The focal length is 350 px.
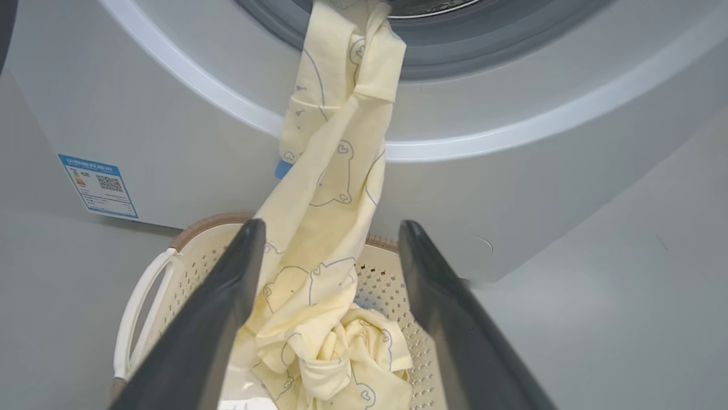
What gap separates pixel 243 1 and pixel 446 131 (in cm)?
20.8

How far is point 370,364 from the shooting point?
0.362m

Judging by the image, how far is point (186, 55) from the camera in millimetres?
255

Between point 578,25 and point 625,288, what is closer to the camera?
point 578,25

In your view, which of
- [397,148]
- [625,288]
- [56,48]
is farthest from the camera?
[625,288]

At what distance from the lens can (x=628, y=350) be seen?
22.74 inches

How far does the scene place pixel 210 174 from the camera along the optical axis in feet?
1.154

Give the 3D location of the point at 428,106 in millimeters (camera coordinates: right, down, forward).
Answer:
(58, -89, 315)

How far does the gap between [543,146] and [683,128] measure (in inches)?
4.66

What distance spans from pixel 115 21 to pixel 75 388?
1.296 feet

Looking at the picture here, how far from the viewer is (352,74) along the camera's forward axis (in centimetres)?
26.9

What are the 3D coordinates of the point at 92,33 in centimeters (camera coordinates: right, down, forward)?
(-19.4, -12.3, 22.0)

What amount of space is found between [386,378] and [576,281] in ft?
1.392

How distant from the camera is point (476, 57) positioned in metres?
0.274

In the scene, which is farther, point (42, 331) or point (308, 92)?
point (42, 331)

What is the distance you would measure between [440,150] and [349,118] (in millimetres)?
102

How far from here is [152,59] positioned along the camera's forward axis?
240 mm

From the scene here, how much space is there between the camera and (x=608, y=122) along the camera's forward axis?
30.8cm

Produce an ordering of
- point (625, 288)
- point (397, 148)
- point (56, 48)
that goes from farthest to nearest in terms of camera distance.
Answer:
point (625, 288) > point (397, 148) > point (56, 48)

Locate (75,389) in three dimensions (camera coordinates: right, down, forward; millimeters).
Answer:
(-320, 208, 365)

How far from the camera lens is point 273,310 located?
1.229 feet

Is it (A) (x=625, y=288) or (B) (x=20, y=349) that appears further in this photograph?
(A) (x=625, y=288)

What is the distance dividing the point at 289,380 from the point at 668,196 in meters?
0.937
